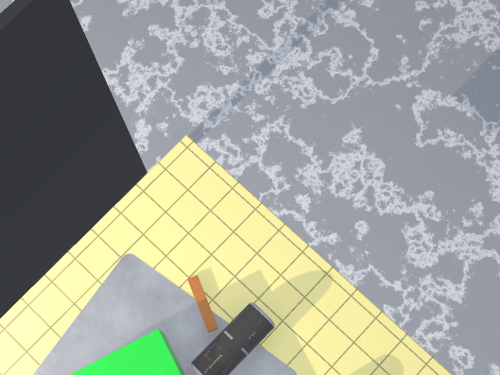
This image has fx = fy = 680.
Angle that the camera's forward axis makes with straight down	17°
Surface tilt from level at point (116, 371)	0°
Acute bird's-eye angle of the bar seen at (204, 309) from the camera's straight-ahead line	23°
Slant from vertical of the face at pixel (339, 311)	90°
